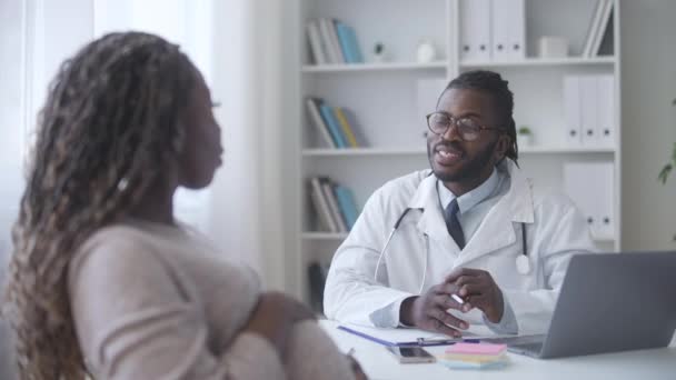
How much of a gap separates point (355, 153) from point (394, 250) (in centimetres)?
180

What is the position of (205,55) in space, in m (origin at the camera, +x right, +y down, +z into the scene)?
(-0.55, -0.56, 3.34)

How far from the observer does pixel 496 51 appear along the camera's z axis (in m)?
3.59

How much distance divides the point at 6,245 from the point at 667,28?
3044 mm

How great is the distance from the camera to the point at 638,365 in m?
1.38

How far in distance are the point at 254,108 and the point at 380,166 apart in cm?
78

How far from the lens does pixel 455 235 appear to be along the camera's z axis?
6.61 ft

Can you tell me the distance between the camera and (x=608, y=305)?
1368 millimetres

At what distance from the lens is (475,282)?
5.30 feet

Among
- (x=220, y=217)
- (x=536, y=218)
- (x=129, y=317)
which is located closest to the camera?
(x=129, y=317)

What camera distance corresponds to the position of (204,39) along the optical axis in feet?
11.0

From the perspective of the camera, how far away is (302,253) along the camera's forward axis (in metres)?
3.85

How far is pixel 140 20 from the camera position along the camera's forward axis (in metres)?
2.95

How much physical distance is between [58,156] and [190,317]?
0.81ft

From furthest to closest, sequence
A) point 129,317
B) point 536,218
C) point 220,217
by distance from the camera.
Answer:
point 220,217
point 536,218
point 129,317

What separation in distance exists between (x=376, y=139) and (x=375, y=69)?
1.17 ft

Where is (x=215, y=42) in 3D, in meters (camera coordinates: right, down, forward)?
(-0.51, -0.61, 3.34)

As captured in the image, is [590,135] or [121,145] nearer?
[121,145]

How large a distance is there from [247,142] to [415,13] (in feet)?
3.63

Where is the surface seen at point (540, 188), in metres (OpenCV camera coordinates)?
(0.52, 0.00, 2.07)

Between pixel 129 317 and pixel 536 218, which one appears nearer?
pixel 129 317

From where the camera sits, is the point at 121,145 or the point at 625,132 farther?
the point at 625,132

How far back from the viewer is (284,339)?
3.17ft
